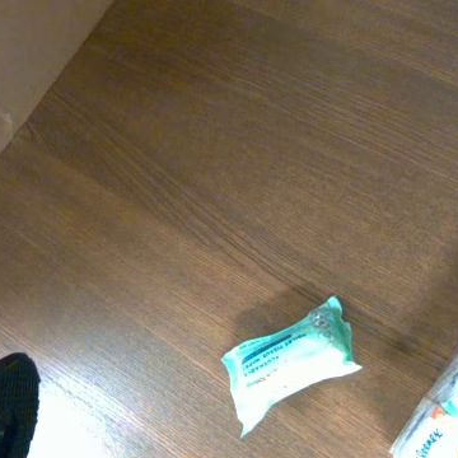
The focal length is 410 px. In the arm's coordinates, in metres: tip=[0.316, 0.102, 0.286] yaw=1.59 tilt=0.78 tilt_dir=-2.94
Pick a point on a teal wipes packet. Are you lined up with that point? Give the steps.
Teal wipes packet: pixel (277, 363)
Where the gripper would land if lowered vertically: (323, 365)
Offset right in the picture ≈ -0.037 m
Offset up in the picture ≈ 0.003 m
Picture right, in the arm's axes = (cos(yaw), sin(yaw)) = (cos(1.59), sin(1.59)) = (-0.019, 1.000)
Picture up, in the arm's axes = (-sin(yaw), cos(yaw)) = (-1.000, -0.019)
Move = offset right · picture right + offset up · picture up = -0.037 · (-0.019, 1.000) + 0.003 · (-1.000, -0.019) = (-0.002, -0.037) m
Target = tip + move = (0.316, 0.102) + (-0.002, -0.037) = (0.314, 0.065) m
Length of the move = √((-0.002)² + (-0.037)²) = 0.037 m
Lined up (within 0.02 m)? 0.037 ≥ 0.02, so no
